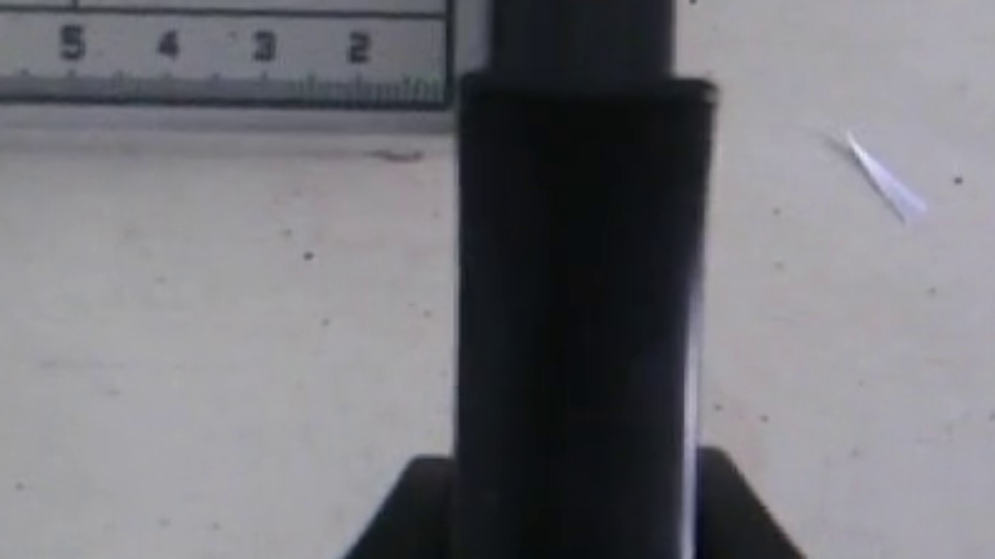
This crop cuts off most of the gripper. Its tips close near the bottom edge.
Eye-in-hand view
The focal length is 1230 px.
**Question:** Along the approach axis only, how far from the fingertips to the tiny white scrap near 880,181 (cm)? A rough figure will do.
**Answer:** 5 cm ahead.

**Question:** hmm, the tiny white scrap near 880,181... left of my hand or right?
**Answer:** Right, judging by the image.

